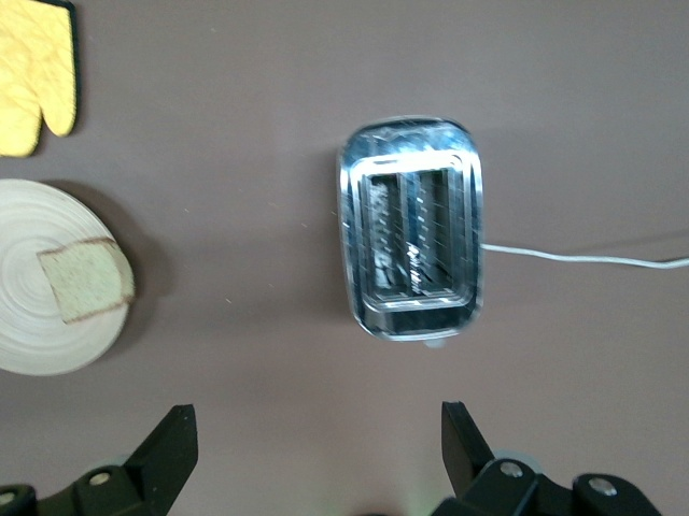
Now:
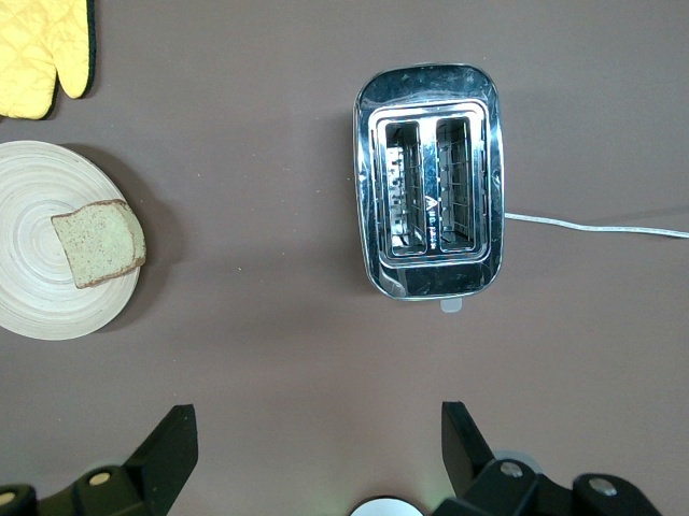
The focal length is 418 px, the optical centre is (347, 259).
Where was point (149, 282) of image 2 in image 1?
[136, 315]
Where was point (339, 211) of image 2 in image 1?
[325, 244]
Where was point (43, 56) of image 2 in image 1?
[27, 95]
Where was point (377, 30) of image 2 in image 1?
[359, 70]
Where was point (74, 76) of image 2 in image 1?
[60, 115]
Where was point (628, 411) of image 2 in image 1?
[603, 430]
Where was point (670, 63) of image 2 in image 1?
[635, 104]
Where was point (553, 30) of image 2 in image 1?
[528, 72]
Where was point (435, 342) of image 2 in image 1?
[419, 368]
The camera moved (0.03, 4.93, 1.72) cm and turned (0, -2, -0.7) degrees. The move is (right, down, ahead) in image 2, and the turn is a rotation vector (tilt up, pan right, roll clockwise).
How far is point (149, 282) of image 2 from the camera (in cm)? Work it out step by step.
Match in image 1: (136, 315)
Lens distortion: small
Without the rotation = (136, 315) rotated by (0, 2, 0.7) degrees = (153, 312)
Parallax in y = 312 - 282 = 30 px
Pixels from centre = 312 - 259 = 53 px
Depth = (focal length * move down - pixels from centre * move ahead) / parallax = (418 * 4.93 - 53 * 1.72) / 30 = (2060.74 - 91.16) / 30 = 1969.58 / 30 = 65.7 cm
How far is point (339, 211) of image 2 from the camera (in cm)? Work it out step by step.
Match in image 1: (325, 244)
Lens distortion: small
Without the rotation = (325, 244) rotated by (0, 2, 0.7) degrees = (340, 244)
Parallax in y = 244 - 211 = 33 px
Pixels from centre = 244 - 259 = -15 px
Depth = (focal length * move down - pixels from centre * move ahead) / parallax = (418 * 4.93 - (-15) * 1.72) / 33 = (2060.74 - (-25.8)) / 33 = 2086.54 / 33 = 63.2 cm
